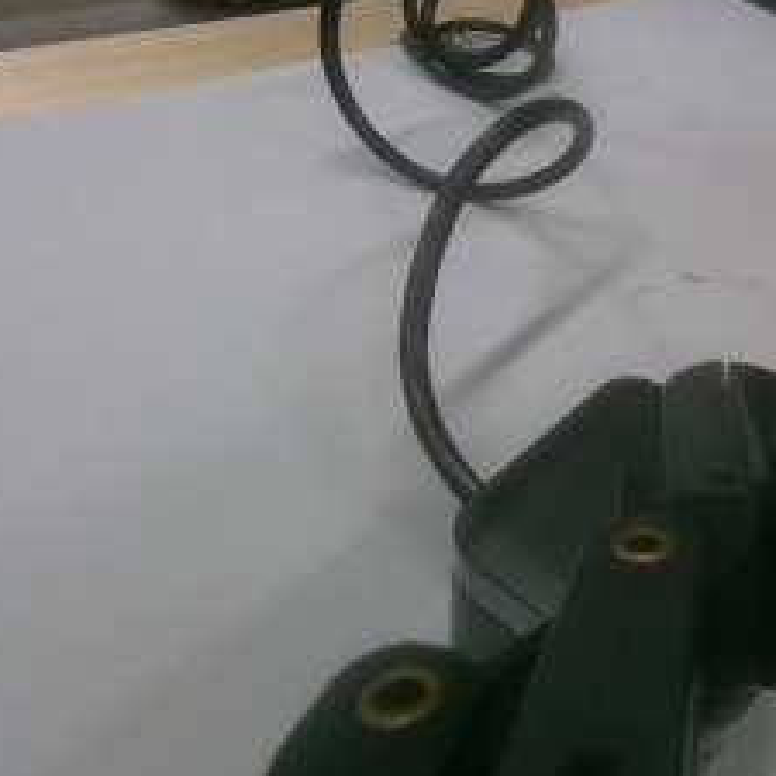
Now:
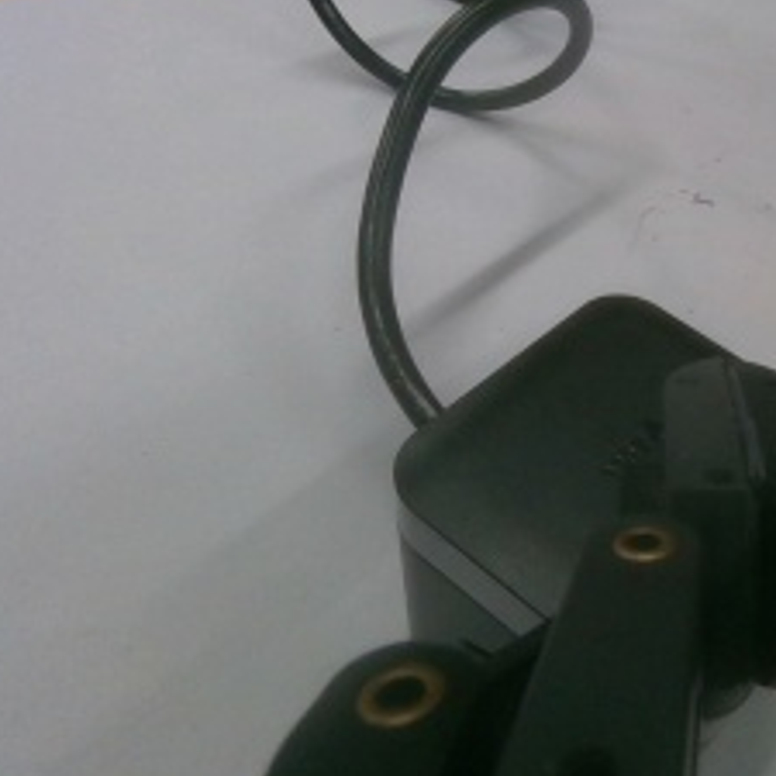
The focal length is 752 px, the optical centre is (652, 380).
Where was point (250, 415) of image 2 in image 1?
[298, 483]
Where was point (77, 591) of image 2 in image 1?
[156, 643]
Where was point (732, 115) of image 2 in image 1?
[718, 197]
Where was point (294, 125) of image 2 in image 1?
[324, 217]
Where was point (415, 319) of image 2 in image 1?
[443, 394]
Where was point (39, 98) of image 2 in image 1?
[98, 198]
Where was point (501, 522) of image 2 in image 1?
[544, 572]
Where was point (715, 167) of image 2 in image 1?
[704, 246]
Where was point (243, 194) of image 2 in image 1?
[281, 282]
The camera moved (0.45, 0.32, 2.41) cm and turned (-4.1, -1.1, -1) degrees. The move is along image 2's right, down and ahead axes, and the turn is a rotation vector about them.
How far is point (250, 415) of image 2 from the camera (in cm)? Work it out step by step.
In image 1: (298, 483)
Lens distortion: small
Without the rotation = (298, 483) rotated by (4.1, 1.1, 1) degrees = (317, 422)
Parallax in x = 317 - 250 = 67 px
Pixels from centre = 317 - 652 = -335 px
Depth = (focal length * move right - pixels from centre * move ahead) / parallax = (752 * 0.45 - (-335) * 2.41) / 67 = (338.4 - (-807.35)) / 67 = 1145.75 / 67 = 17.1 cm
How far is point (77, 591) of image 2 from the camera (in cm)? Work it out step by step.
In image 1: (156, 643)
Lens distortion: small
Without the rotation = (156, 643) rotated by (4.1, 1.1, 1) degrees = (183, 573)
Parallax in x = 183 - 77 = 106 px
Pixels from centre = 183 - 652 = -469 px
Depth = (focal length * move right - pixels from centre * move ahead) / parallax = (752 * 0.45 - (-469) * 2.41) / 106 = (338.4 - (-1130.29)) / 106 = 1468.69 / 106 = 13.9 cm
